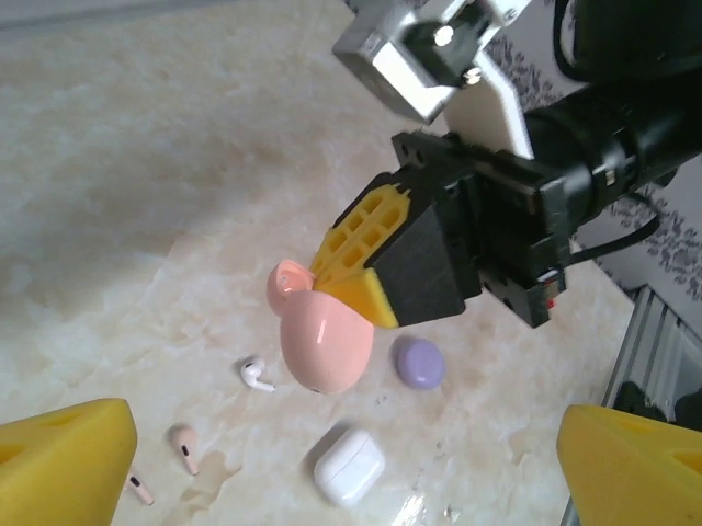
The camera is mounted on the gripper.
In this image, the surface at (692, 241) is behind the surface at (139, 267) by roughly 10.1 inches.
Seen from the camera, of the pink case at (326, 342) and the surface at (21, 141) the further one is the surface at (21, 141).
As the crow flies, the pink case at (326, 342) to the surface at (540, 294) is 3.5 inches.
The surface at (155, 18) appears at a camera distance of 19.6 inches.
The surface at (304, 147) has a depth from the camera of 19.9 inches.
